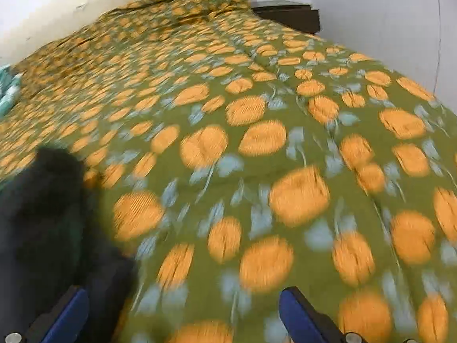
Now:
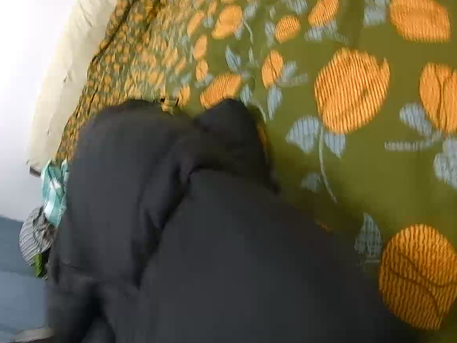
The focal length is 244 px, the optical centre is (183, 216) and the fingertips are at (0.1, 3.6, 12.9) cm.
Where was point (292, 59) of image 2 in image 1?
[190, 282]
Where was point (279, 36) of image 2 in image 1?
[212, 236]
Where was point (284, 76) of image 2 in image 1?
[172, 289]
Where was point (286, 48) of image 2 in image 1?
[201, 261]
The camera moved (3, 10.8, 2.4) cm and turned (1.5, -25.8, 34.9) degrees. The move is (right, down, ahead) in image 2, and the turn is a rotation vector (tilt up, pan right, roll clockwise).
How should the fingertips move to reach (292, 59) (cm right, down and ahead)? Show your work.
Match in image 1: (190, 282)
Lens distortion: too large to triangulate
Depth by eye ≈ 11.1 cm
Right of the camera ≈ 6.4 cm
Down from the camera ≈ -9.2 cm
From the fingertips = (right, down, depth) − fingertips = (6.4, -9.2, 11.1) − (0.1, 3.6, 12.9) = (6.3, -12.8, -1.8) cm
Between the fingers? no
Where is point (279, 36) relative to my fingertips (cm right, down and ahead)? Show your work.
Match in image 1: (212, 236)
Lens distortion: too large to triangulate
Depth by eye ≈ 12.2 cm
Right of the camera ≈ 6.5 cm
Down from the camera ≈ -12.2 cm
From the fingertips = (right, down, depth) − fingertips = (6.5, -12.2, 12.2) − (0.1, 3.6, 12.9) = (6.4, -15.8, -0.7) cm
Between the fingers? no
